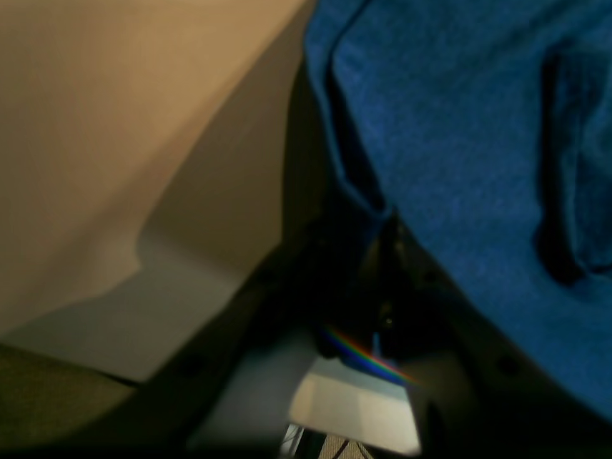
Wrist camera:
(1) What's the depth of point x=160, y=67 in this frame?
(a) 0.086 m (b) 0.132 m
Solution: (b) 0.132 m
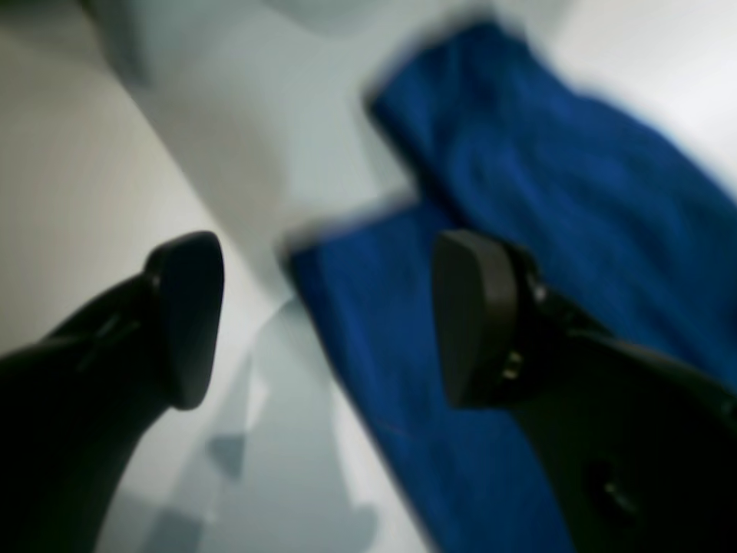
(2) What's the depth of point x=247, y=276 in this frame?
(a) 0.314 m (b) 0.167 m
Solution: (b) 0.167 m
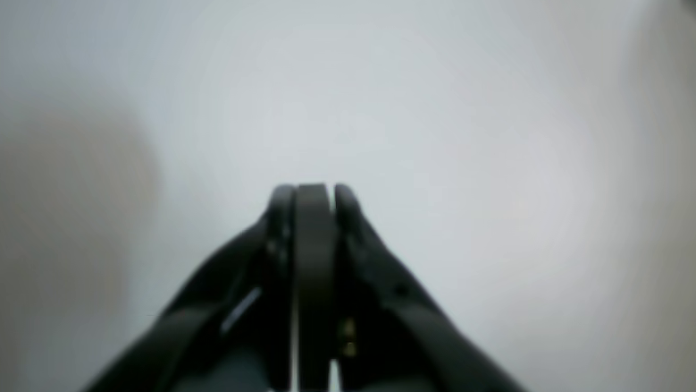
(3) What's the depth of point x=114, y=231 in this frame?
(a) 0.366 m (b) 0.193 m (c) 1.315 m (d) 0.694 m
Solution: (b) 0.193 m
